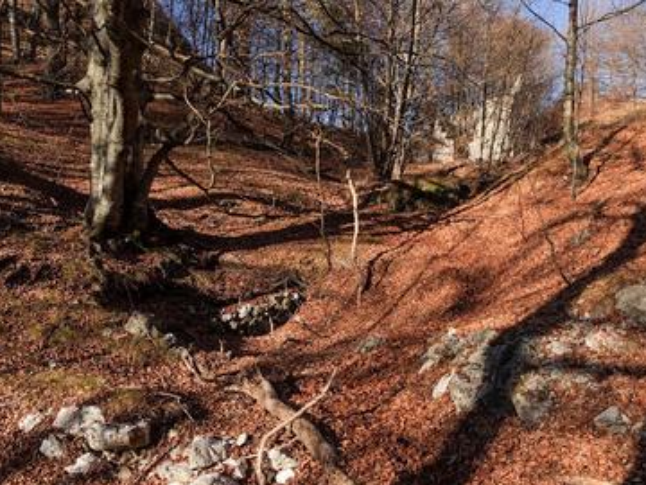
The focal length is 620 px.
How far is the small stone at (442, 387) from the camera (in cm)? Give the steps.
Edge pixels: (446, 373), (438, 398)
Real span ≈ 33.7 cm
Apparent span = sqrt((446 - 438)^2 + (398 - 373)^2) = 26 px
Distance = focal length * real span / apparent span = 620 * 33.7 / 26 = 803.6 cm
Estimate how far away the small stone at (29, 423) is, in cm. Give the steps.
Edge pixels: (19, 430), (41, 412)
Real span ≈ 33.8 cm
Apparent span = sqrt((41 - 19)^2 + (430 - 412)^2) = 28 px
Distance = focal length * real span / apparent span = 620 * 33.8 / 28 = 748.4 cm
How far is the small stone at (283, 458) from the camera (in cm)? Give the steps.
Edge pixels: (267, 459), (295, 459)
Real span ≈ 33.2 cm
Apparent span = 295 - 267 = 28 px
Distance = focal length * real span / apparent span = 620 * 33.2 / 28 = 735.1 cm
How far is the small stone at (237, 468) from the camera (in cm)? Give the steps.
Edge pixels: (223, 463), (248, 463)
Real span ≈ 28.7 cm
Apparent span = 248 - 223 = 25 px
Distance = focal length * real span / apparent span = 620 * 28.7 / 25 = 711.8 cm
